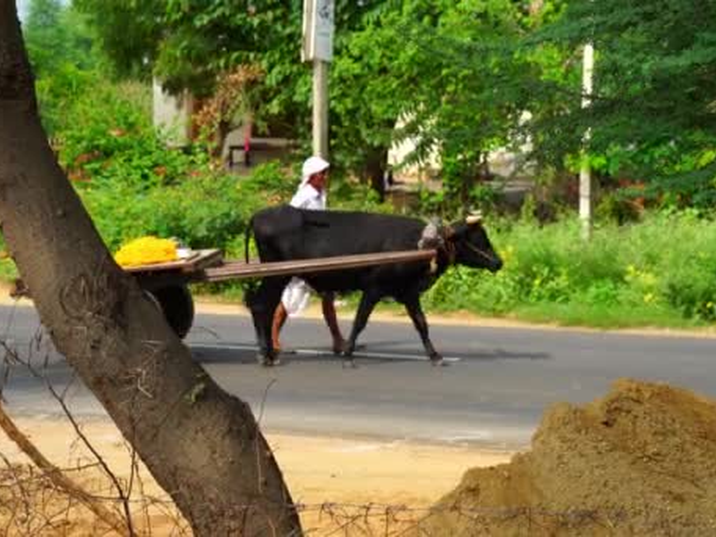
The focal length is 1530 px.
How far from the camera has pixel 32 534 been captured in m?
5.70

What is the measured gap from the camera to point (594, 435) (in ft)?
22.4

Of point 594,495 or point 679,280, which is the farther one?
point 679,280

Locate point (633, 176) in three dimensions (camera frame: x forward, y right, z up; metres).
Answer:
(6.24, 1.12, 0.37)

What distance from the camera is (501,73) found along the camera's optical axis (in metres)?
6.18

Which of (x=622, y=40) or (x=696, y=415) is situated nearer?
(x=622, y=40)

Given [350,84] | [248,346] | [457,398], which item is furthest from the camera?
[350,84]

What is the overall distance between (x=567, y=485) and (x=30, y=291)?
2.49 metres

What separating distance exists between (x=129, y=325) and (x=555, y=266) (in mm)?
14169

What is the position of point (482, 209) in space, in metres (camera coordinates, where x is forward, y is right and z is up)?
(23.58, 1.92, 0.91)

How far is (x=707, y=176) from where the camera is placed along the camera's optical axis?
548 cm

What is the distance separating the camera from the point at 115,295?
5.38 m

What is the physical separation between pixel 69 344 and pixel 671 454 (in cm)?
284

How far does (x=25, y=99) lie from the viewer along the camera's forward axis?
5.31m

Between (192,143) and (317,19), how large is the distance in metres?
9.30

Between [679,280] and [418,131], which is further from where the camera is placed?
[679,280]

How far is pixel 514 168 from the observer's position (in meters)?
6.41

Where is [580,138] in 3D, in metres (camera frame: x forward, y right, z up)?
(5.96, 0.86, 0.50)

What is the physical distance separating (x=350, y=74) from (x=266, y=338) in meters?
11.9

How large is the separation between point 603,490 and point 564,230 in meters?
14.0

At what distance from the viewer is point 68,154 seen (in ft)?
79.8

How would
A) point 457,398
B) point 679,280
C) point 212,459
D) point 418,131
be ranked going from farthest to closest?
point 679,280
point 457,398
point 418,131
point 212,459

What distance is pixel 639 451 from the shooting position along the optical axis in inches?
268
